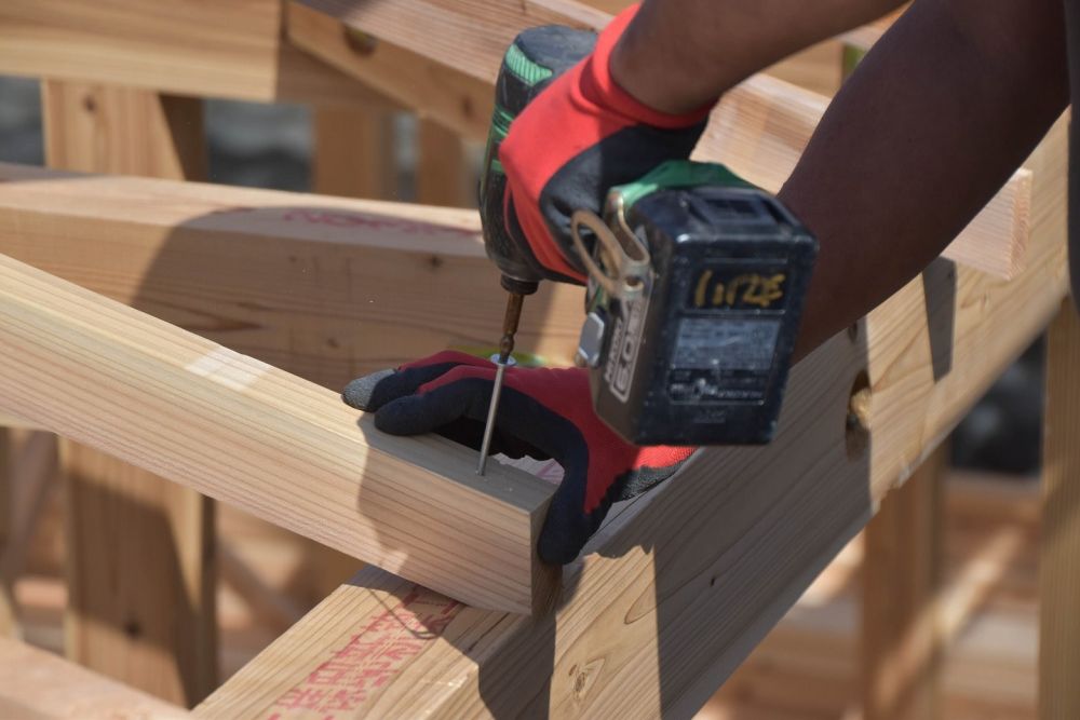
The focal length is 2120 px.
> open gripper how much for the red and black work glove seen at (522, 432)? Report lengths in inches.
4 in
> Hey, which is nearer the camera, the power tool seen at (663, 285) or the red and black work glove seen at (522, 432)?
It's the power tool.
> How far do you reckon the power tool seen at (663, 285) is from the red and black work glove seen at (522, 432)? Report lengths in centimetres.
It's about 19 cm.
